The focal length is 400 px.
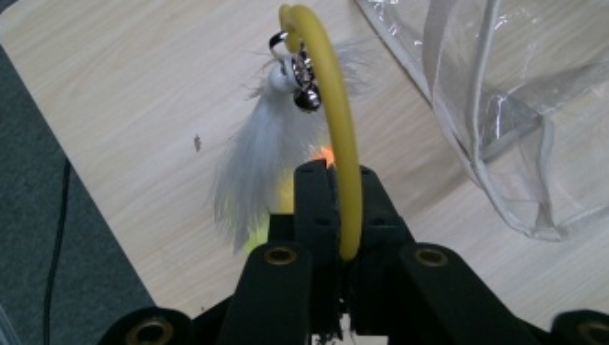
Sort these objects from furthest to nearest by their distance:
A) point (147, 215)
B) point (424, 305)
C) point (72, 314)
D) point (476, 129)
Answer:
point (72, 314) > point (147, 215) > point (476, 129) > point (424, 305)

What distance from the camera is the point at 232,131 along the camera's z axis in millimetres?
375

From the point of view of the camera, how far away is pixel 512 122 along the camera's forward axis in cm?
36.0

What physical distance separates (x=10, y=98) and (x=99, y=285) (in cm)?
55.2

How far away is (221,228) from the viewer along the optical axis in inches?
14.36

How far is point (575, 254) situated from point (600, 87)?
0.515 ft

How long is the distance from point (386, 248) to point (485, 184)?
181 mm

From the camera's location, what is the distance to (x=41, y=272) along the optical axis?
1.00 m

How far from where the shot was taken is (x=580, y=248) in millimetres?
363

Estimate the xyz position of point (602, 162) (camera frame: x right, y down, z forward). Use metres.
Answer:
(0.274, -0.009, 0.369)

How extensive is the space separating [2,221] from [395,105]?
1.09 meters

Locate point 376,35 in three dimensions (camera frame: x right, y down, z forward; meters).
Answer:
(0.069, -0.130, 0.381)

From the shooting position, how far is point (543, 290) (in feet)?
1.18

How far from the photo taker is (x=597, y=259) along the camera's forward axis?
36.2 cm

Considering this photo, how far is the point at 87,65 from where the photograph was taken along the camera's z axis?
0.38 metres

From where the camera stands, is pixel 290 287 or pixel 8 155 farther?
pixel 8 155

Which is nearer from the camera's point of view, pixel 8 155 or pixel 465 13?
pixel 465 13

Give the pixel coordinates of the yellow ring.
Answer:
(332, 120)
